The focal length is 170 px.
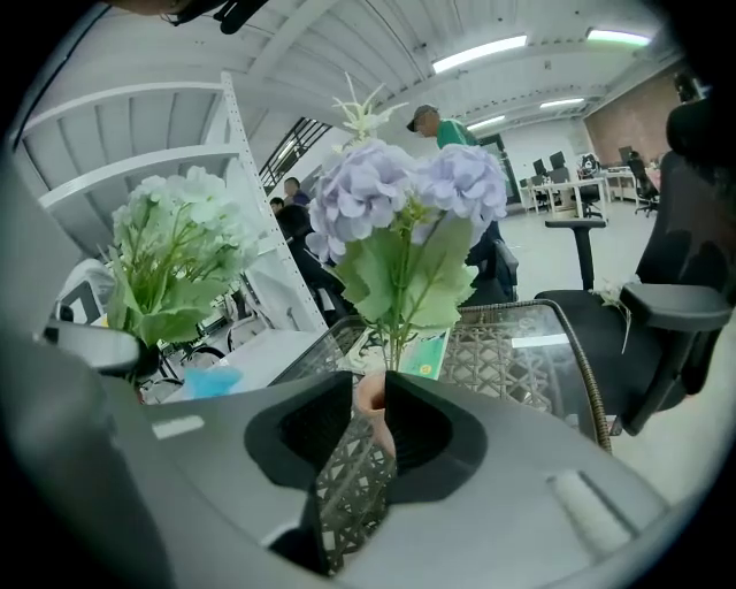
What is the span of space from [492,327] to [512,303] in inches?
3.34

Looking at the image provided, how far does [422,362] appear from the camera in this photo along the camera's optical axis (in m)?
0.29

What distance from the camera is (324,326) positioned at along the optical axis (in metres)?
0.72

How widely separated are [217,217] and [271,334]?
95.7 centimetres

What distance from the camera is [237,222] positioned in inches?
4.76

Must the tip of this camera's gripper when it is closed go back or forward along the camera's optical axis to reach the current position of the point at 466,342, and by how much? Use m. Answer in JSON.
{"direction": "forward", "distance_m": 0.201}

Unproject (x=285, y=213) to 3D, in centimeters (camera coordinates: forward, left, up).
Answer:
(87.1, 46.6, 41.0)

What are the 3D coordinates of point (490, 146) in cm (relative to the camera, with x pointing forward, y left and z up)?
(330.9, -323.7, 376.0)

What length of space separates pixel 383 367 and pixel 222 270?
0.983ft

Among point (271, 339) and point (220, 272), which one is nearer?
point (220, 272)

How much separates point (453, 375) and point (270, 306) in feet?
3.46

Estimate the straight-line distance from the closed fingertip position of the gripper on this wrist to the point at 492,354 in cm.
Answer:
27.4

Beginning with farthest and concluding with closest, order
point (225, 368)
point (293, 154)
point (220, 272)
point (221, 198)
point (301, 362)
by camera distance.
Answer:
1. point (293, 154)
2. point (225, 368)
3. point (301, 362)
4. point (220, 272)
5. point (221, 198)

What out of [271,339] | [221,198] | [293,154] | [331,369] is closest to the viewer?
[221,198]

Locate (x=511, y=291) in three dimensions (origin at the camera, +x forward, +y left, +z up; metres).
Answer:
(0.538, -0.523, -0.017)

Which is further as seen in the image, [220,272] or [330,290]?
[330,290]

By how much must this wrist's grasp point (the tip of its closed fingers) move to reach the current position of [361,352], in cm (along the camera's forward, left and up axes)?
(27.2, 1.1, -9.6)

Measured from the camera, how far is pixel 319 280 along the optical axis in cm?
106.6

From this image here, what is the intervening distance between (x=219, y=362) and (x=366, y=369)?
97.8 centimetres

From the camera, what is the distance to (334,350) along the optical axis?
18.63 inches

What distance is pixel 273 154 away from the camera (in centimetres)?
335.7

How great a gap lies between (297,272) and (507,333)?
685 millimetres

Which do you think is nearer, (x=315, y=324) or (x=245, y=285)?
(x=315, y=324)

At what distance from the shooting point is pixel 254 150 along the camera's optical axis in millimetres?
2868

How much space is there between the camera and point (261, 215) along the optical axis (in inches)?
22.31

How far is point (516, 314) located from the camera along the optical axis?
29.9cm

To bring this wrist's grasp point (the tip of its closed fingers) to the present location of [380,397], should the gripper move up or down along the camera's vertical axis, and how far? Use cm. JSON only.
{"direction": "down", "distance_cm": 4.4}
